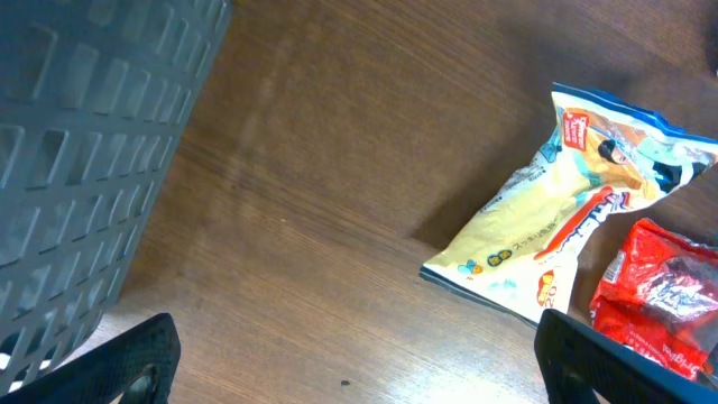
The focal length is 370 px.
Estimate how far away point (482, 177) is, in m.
0.32
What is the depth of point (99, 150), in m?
0.18
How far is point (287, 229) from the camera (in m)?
0.32
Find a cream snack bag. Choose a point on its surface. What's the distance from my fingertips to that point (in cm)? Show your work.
Where the fingertips would meet: at (356, 331), depth ~ 9.5 cm
Cream snack bag: at (617, 158), depth ~ 23.6 cm
Ahead = object depth - fingertip depth = 23.6 - 9.5 = 14.1 cm
Right of the fingertips ~ 16.9 cm
Down from the fingertips ~ -6.2 cm
Distance = sqrt(ahead**2 + right**2 + down**2) = sqrt(14.1**2 + 16.9**2 + (-6.2)**2) = 22.9 cm
